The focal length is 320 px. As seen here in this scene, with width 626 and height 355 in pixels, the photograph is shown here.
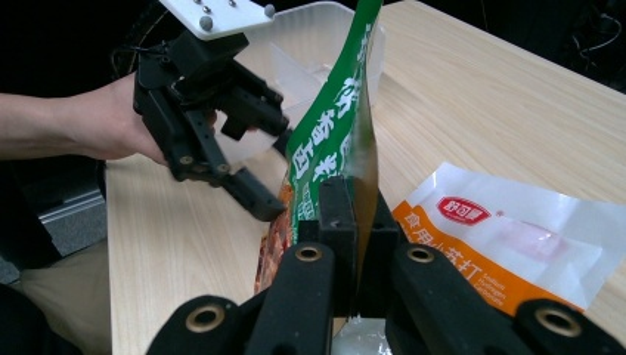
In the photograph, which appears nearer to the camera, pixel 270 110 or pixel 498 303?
pixel 498 303

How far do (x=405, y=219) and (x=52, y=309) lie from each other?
40.2 centimetres

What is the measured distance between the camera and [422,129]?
1.240 ft

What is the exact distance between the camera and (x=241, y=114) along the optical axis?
246 mm

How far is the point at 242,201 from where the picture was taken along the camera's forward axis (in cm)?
21.4

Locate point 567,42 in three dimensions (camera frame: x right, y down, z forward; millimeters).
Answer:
(1026, -543, 1282)

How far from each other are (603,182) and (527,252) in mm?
178

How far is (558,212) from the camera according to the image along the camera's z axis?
20.3 cm

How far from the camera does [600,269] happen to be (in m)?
0.17

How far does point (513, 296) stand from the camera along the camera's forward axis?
190mm

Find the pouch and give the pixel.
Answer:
[325,139]

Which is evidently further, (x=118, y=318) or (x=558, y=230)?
(x=118, y=318)

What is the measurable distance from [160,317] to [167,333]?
0.784 ft

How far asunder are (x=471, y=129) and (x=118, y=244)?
393 millimetres

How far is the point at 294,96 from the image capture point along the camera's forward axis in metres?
0.43

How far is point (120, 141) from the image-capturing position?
254 millimetres

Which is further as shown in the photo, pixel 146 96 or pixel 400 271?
pixel 146 96

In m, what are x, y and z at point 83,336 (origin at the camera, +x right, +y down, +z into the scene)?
(-0.254, 0.176, 0.353)
